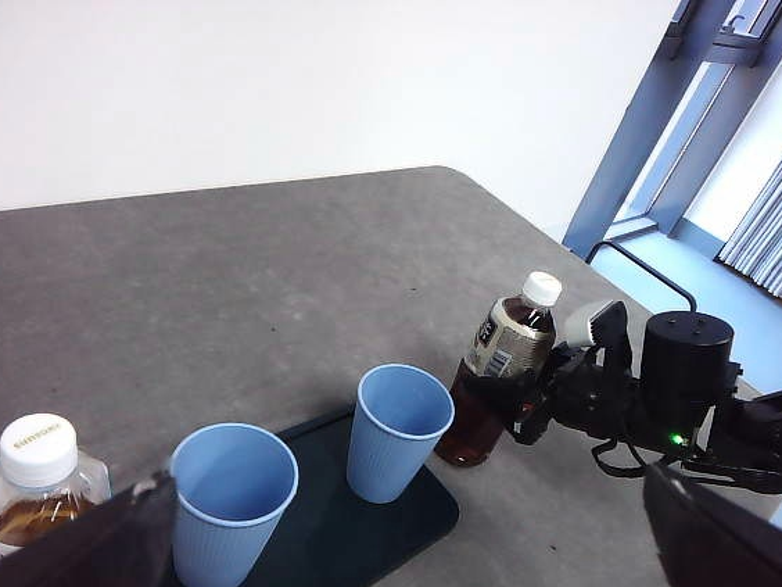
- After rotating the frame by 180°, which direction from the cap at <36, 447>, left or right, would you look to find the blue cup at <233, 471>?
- Left.
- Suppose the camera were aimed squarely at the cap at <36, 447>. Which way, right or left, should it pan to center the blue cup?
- Right.
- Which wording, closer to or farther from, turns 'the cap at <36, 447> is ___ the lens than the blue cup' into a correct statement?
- Closer to.
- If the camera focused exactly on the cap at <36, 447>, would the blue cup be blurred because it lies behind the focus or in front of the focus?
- Behind the focus.
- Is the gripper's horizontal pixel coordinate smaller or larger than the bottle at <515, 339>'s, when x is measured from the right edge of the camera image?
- Larger.
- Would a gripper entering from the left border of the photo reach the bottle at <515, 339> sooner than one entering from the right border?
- No.
